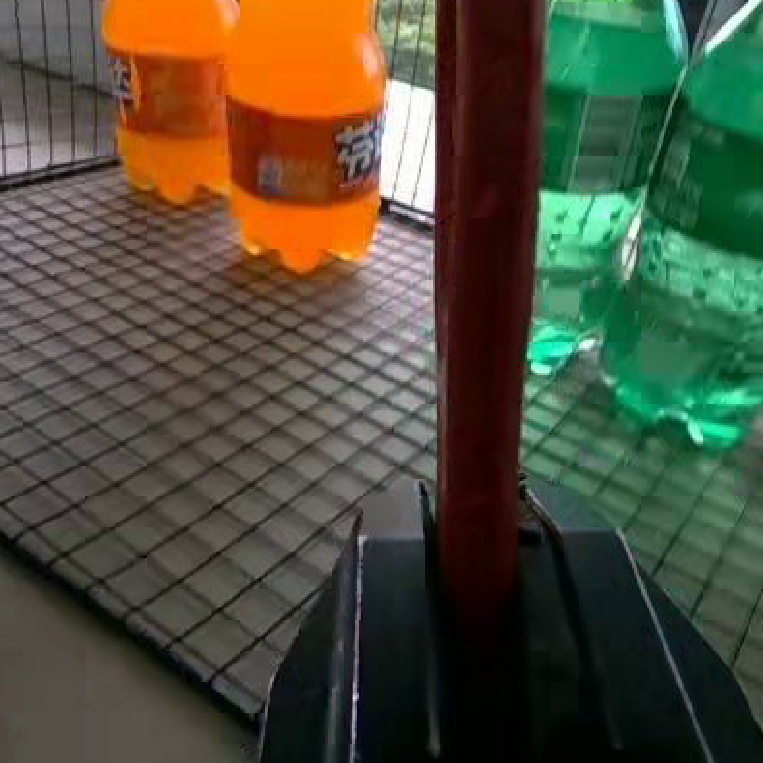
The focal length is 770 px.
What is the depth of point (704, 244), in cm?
22.7
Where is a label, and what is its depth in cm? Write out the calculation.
Pixel: (313, 163)
Endpoints: (231, 149), (379, 158)
Size in pixels = sqrt((379 - 231)**2 + (158 - 149)**2) = 148 px
True size ~ 5.8 cm
Depth = focal length * true size / size in pixels = 770 * 5.8 / 148 = 30.2 cm
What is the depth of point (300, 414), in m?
0.256
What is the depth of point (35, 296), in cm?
29.3
